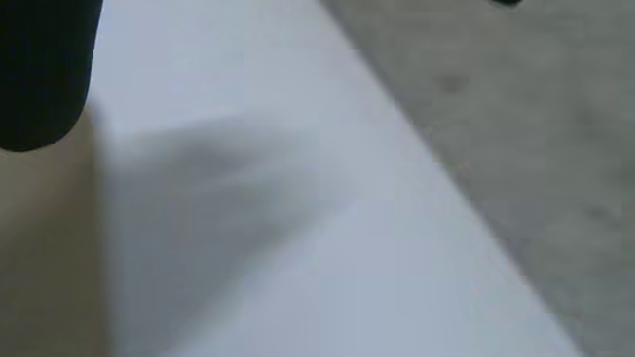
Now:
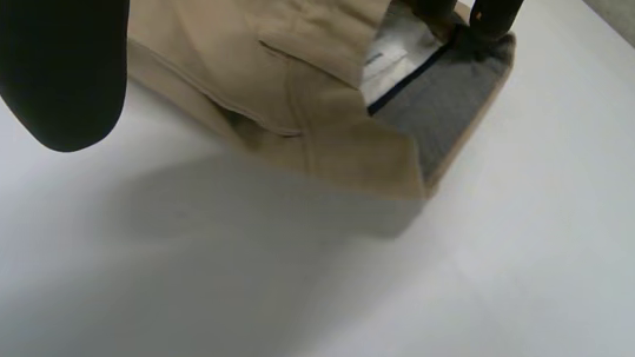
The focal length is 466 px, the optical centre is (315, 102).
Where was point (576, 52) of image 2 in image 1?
[327, 137]
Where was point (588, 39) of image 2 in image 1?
[351, 115]
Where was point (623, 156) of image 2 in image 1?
[336, 300]
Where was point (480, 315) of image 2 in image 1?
out of view
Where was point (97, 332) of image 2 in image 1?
out of view
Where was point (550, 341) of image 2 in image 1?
out of view
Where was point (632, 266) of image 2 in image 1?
out of view
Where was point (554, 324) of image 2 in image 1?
out of view
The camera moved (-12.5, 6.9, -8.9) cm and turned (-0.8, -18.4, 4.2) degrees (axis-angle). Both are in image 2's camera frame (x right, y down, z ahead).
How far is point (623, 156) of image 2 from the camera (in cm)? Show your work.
In image 1: (336, 300)
Lens distortion: small
Corrected for the turn = (336, 300) rotated by (0.8, 18.4, -4.2) degrees = (509, 299)
Parallax in y = 299 - 156 = 143 px
Pixels from centre = 299 - 102 = 197 px
Depth = (focal length * move down - pixels from centre * move ahead) / parallax = (466 * 6.9 - 197 * (-8.9)) / 143 = (3215.4 - (-1753.3)) / 143 = 4968.7 / 143 = 34.7 cm
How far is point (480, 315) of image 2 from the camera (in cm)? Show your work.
In image 1: out of view, so can't triangulate
Depth ~ 18.5 cm
